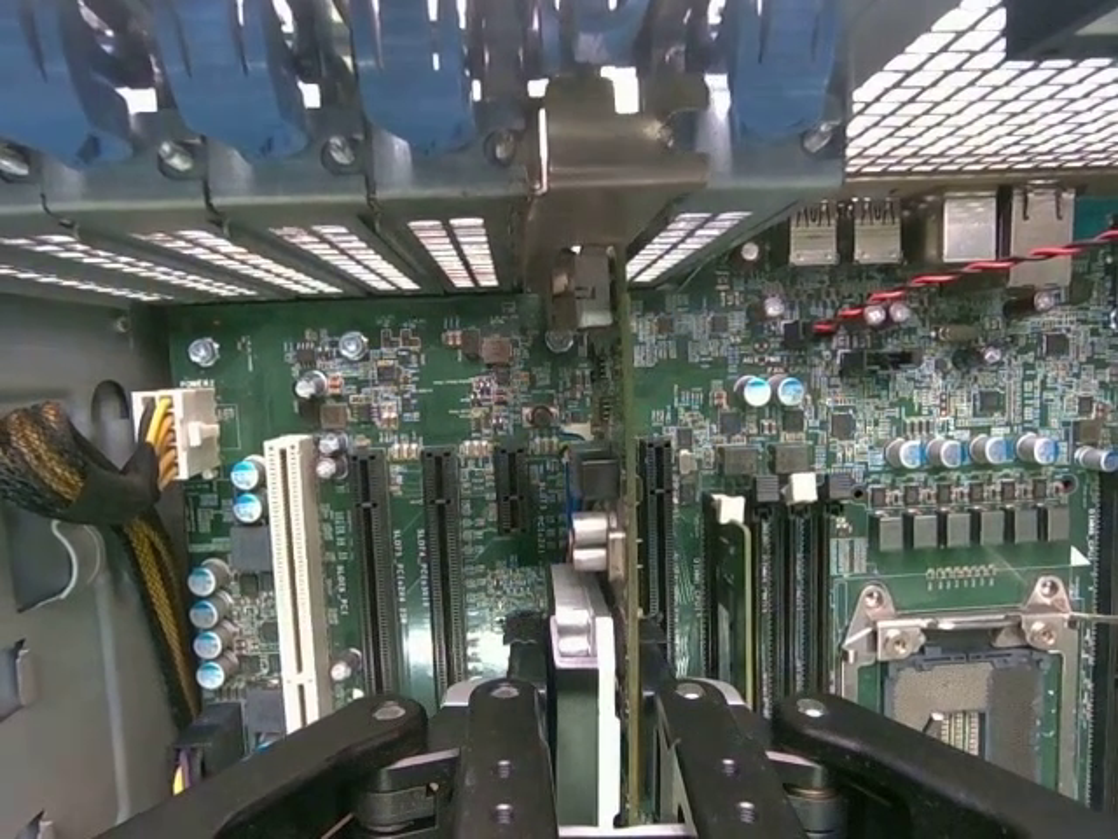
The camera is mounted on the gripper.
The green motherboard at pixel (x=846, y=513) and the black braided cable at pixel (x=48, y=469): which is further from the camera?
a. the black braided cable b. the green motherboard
b. the green motherboard
